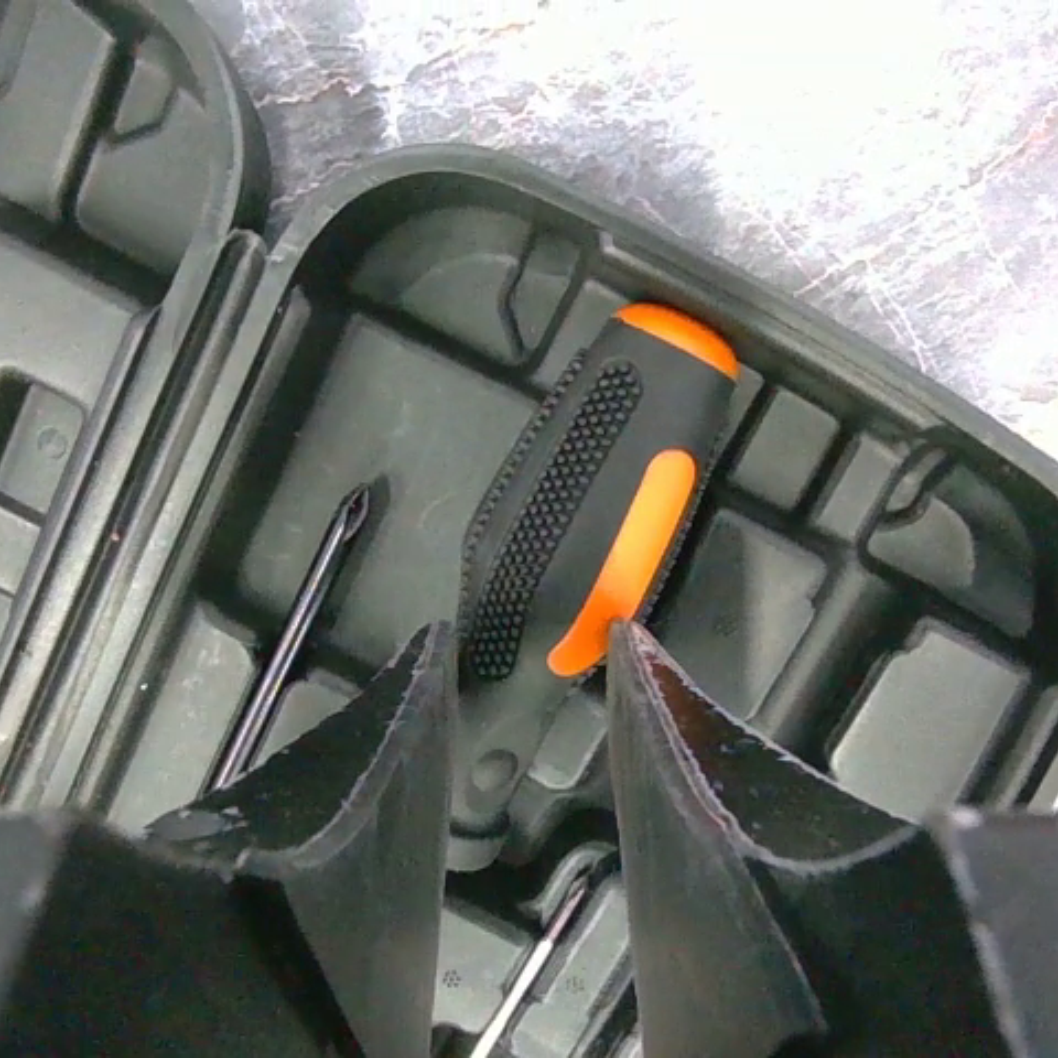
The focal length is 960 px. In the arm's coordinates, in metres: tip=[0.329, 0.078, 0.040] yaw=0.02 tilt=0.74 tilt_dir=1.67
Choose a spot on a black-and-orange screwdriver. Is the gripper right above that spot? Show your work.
Black-and-orange screwdriver: pixel (589, 505)
Spot straight below the gripper: (534, 642)
Gap right in the picture ≈ 0.008 m
Gap up in the picture ≈ 0.022 m
Picture right, in the arm's axes = (cos(yaw), sin(yaw)) = (cos(0.02), sin(0.02)) = (1.000, 0.020)
Picture up, in the arm's axes = (-sin(yaw), cos(yaw)) = (-0.020, 1.000)
Move = gap right × picture right + gap up × picture up = 0.008 × (1.000, 0.020) + 0.022 × (-0.020, 1.000) = (0.008, 0.022) m
Target = tip + move = (0.329, 0.078) + (0.008, 0.022) = (0.337, 0.100) m
Distance to move = √(0.008² + 0.022²) = 0.023 m
Lined up (within 0.02 m)? 0.023 ≥ 0.02, so no
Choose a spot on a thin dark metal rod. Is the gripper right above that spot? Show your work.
Thin dark metal rod: pixel (256, 710)
Spot straight below the gripper: (534, 642)
Gap right in the picture ≈ -0.049 m
Gap up in the picture ≈ -0.016 m
Picture right, in the arm's axes = (cos(yaw), sin(yaw)) = (cos(0.02), sin(0.02)) = (1.000, 0.020)
Picture up, in the arm's axes = (-sin(yaw), cos(yaw)) = (-0.020, 1.000)
Move = gap right × picture right + gap up × picture up = -0.049 × (1.000, 0.020) + (-0.016) × (-0.020, 1.000) = (-0.049, -0.017) m
Target = tip + move = (0.329, 0.078) + (-0.049, -0.017) = (0.280, 0.061) m
Distance to move = √((-0.049)² + (-0.017)²) = 0.052 m
Lined up (within 0.02 m)? 0.052 ≥ 0.02, so no
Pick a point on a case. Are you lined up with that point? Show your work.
Case: pixel (12, 402)
Spot straight below the gripper: (534, 642)
Gap right in the picture ≈ -0.090 m
Gap up in the picture ≈ 0.037 m
Picture right, in the arm's axes = (cos(yaw), sin(yaw)) = (cos(0.02), sin(0.02)) = (1.000, 0.020)
Picture up, in the arm's axes = (-sin(yaw), cos(yaw)) = (-0.020, 1.000)
Move = gap right × picture right + gap up × picture up = -0.090 × (1.000, 0.020) + 0.037 × (-0.020, 1.000) = (-0.091, 0.035) m
Target = tip + move = (0.329, 0.078) + (-0.091, 0.035) = (0.238, 0.113) m
Distance to move = √((-0.091)² + 0.035²) = 0.097 m
Lined up (within 0.02 m)? 0.097 ≥ 0.02, so no
